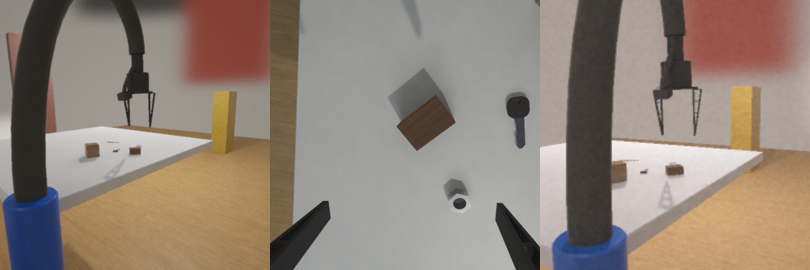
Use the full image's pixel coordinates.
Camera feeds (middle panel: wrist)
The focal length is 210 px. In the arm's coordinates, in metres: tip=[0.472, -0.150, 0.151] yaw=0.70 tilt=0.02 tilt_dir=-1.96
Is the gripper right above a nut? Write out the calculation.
Nut: pixel (461, 205)
Where the gripper would land: (424, 149)
Gap right in the picture ≈ 0.037 m
Gap up in the picture ≈ -0.054 m
Picture right, in the arm's axes = (cos(yaw), sin(yaw)) = (cos(0.70), sin(0.70)) = (0.765, 0.644)
Picture up, in the arm's axes = (-sin(yaw), cos(yaw)) = (-0.644, 0.765)
Move = gap right * picture right + gap up * picture up = 0.037 * (0.765, 0.644) + (-0.054) * (-0.644, 0.765) = (0.063, -0.017) m
Goal = tip + move = (0.472, -0.150) + (0.063, -0.017) = (0.535, -0.167) m
Distance to move = sqrt(0.063^2 + (-0.017)^2) = 0.065 m
Lined up (within 0.02 m)? 0.065 >= 0.02, so no
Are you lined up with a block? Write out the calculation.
Block: pixel (426, 122)
Where the gripper would land: (424, 149)
Gap right in the picture ≈ 0.003 m
Gap up in the picture ≈ 0.030 m
Picture right, in the arm's axes = (cos(yaw), sin(yaw)) = (cos(0.70), sin(0.70)) = (0.765, 0.644)
Picture up, in the arm's axes = (-sin(yaw), cos(yaw)) = (-0.644, 0.765)
Move = gap right * picture right + gap up * picture up = 0.003 * (0.765, 0.644) + 0.030 * (-0.644, 0.765) = (-0.017, 0.025) m
Goal = tip + move = (0.472, -0.150) + (-0.017, 0.025) = (0.455, -0.125) m
Distance to move = sqrt((-0.017)^2 + 0.025^2) = 0.030 m
Lined up (within 0.02 m)? 0.030 >= 0.02, so no
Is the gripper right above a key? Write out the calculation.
Key: pixel (518, 117)
Where the gripper would land: (424, 149)
Gap right in the picture ≈ 0.081 m
Gap up in the picture ≈ 0.032 m
Picture right, in the arm's axes = (cos(yaw), sin(yaw)) = (cos(0.70), sin(0.70)) = (0.765, 0.644)
Picture up, in the arm's axes = (-sin(yaw), cos(yaw)) = (-0.644, 0.765)
Move = gap right * picture right + gap up * picture up = 0.081 * (0.765, 0.644) + 0.032 * (-0.644, 0.765) = (0.041, 0.077) m
Goal = tip + move = (0.472, -0.150) + (0.041, 0.077) = (0.513, -0.073) m
Distance to move = sqrt(0.041^2 + 0.077^2) = 0.087 m
Lined up (within 0.02 m)? 0.087 >= 0.02, so no
